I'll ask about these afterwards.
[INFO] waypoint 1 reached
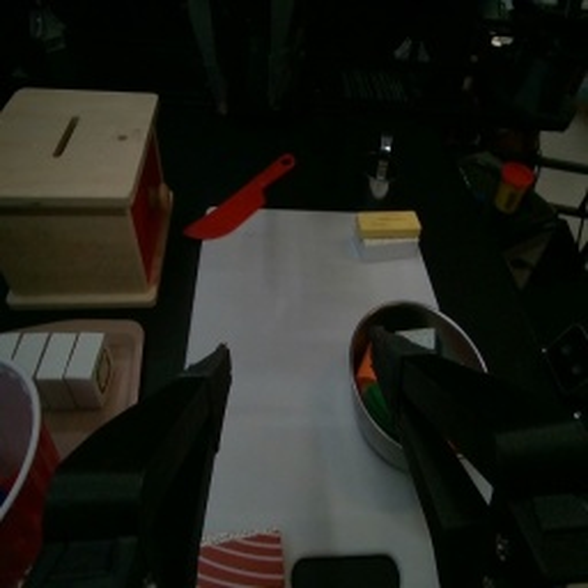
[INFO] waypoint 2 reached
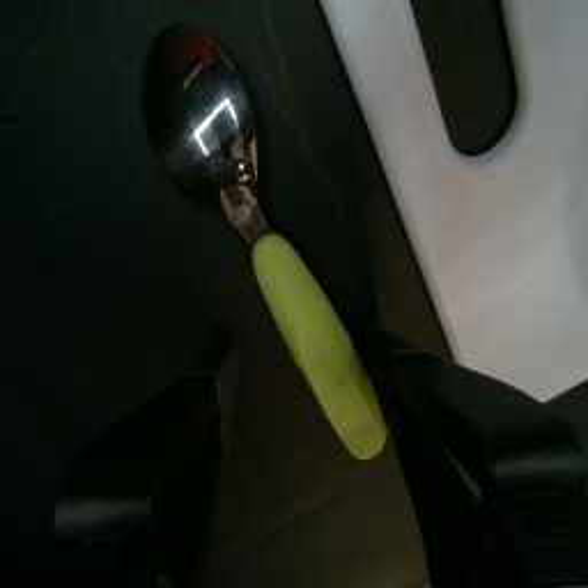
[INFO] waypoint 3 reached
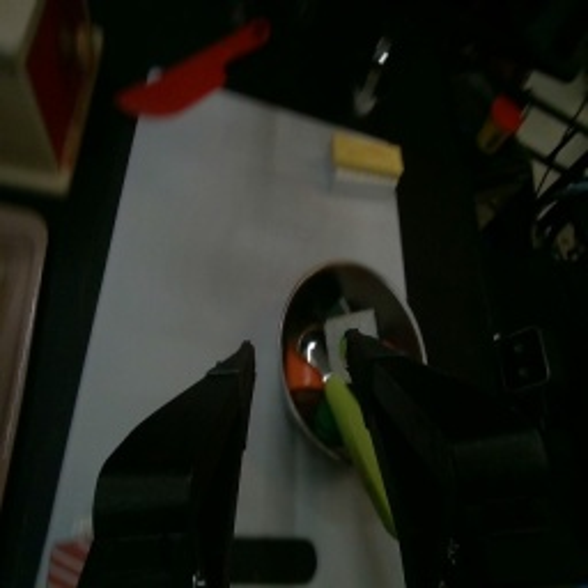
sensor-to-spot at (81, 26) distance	28.5 cm
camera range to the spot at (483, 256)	40.8 cm
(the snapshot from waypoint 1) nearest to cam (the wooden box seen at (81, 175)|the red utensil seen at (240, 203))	The wooden box
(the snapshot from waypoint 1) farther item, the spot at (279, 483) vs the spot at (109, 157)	The spot at (109, 157)
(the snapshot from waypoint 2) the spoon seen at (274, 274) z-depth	11.5 cm
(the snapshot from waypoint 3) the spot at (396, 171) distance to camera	36.8 cm
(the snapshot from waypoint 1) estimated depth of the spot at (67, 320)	35.5 cm
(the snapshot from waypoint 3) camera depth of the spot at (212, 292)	29.9 cm
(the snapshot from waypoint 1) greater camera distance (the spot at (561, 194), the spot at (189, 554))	The spot at (561, 194)
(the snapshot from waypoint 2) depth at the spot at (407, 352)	11.8 cm
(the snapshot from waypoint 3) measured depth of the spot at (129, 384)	25.8 cm
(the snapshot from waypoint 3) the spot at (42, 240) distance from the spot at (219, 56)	23.1 cm
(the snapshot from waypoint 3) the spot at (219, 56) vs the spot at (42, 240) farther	The spot at (219, 56)
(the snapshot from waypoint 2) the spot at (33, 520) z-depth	18.1 cm
